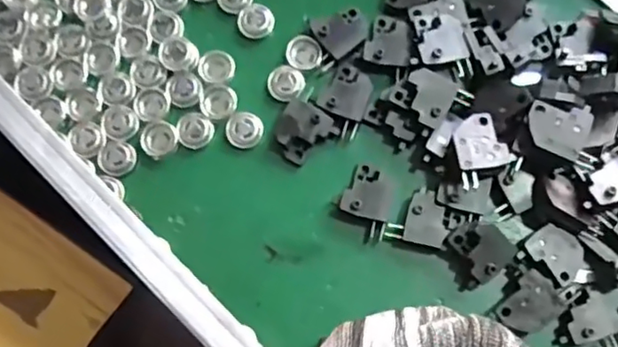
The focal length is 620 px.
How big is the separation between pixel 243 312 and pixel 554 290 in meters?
0.15

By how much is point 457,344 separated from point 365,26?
180 millimetres

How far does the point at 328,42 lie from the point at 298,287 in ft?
0.41

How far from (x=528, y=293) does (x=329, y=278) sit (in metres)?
0.09

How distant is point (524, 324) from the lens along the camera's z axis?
0.28m

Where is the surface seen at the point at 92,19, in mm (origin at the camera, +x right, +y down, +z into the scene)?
(-111, -79, 333)

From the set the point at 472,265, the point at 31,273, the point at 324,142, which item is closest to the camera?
the point at 472,265

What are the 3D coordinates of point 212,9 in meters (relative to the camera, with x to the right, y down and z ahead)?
(-0.051, -0.086, 0.337)

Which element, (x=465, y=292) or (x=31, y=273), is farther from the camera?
(x=31, y=273)

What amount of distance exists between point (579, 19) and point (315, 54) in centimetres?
13.7

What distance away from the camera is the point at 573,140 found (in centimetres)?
28.2

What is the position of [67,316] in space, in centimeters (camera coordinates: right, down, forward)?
(-20.2, 12.1, 52.7)

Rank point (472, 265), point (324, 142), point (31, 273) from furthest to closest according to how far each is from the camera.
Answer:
point (31, 273) → point (324, 142) → point (472, 265)

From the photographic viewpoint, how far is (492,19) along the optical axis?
1.028 ft

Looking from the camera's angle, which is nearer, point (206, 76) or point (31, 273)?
point (206, 76)

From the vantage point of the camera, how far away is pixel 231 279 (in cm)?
30.1

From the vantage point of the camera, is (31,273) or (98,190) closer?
(98,190)

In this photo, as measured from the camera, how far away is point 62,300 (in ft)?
1.73

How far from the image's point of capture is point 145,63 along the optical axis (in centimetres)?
32.7

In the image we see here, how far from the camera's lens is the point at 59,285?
0.53 meters

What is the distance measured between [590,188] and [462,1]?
0.11 meters

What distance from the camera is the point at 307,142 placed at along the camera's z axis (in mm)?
310

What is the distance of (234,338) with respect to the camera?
288 mm
